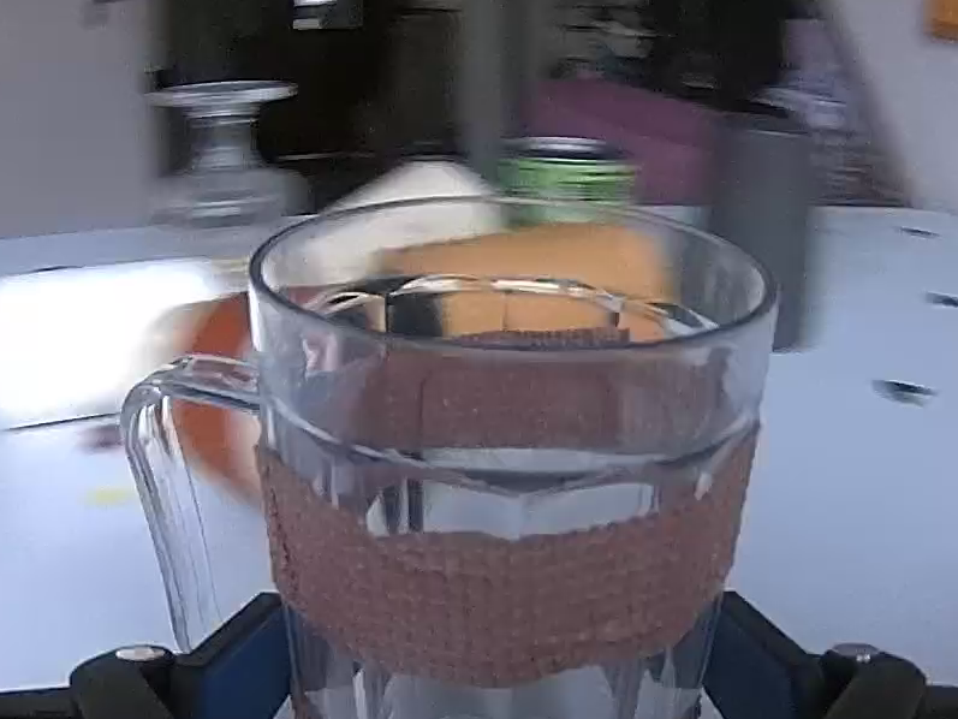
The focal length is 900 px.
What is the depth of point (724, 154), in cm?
42.3
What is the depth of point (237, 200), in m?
0.41
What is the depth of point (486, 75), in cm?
274.6
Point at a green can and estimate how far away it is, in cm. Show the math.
Location: (536, 166)
Edges: (501, 165), (636, 173)
Size in the image = √((636 - 501)² + (173 - 165)²) = 135 px
Actual size ≈ 7.3 cm
Distance = focal length × actual size / size in the image = 900 × 7.3 / 135 = 48.7 cm
